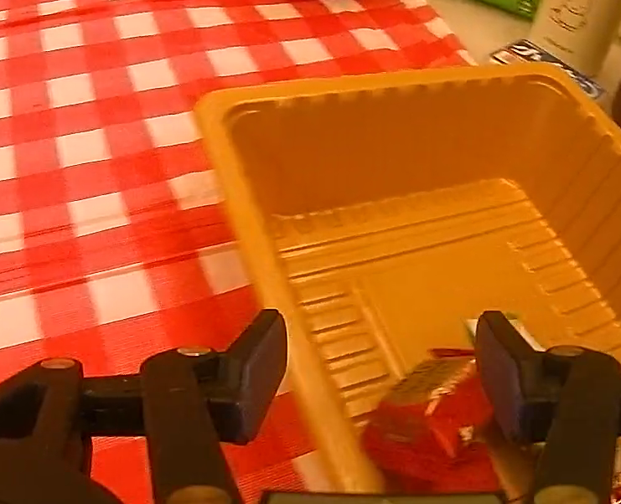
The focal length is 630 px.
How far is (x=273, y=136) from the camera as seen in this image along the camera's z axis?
0.944 ft

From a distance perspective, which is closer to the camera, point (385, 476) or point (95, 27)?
point (385, 476)

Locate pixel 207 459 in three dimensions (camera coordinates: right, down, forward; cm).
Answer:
(-1.3, 2.6, 7.5)

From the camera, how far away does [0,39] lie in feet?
1.26

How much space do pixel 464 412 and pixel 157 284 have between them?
0.15m

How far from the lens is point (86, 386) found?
99 mm

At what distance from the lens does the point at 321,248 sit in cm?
30.9

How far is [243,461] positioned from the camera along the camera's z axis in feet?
0.79

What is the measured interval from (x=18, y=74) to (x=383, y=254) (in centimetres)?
26.2

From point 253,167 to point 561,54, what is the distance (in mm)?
291

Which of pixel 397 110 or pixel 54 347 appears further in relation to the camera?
pixel 397 110

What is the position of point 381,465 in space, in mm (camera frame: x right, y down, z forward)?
(25, 81, 226)

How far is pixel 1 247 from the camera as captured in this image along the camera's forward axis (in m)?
0.28

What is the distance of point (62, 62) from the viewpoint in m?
0.38

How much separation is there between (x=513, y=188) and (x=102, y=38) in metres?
0.29

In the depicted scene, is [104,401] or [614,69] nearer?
[104,401]

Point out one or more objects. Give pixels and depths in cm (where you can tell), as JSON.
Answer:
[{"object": "red snack packet", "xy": [430, 425], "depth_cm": 21.5}, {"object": "yellow plastic tray", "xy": [250, 145]}]

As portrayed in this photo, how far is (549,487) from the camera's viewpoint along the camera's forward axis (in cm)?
6.4
